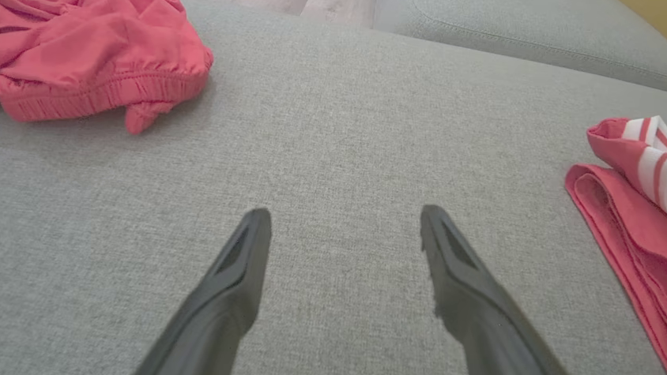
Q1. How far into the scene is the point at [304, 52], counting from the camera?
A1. Estimated at 341 mm.

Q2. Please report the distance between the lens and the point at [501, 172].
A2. 248 mm from the camera.

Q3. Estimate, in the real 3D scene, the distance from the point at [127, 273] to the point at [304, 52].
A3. 240 mm or so.

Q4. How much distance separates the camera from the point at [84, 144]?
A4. Around 224 mm.

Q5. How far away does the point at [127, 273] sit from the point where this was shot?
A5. 174 mm from the camera.

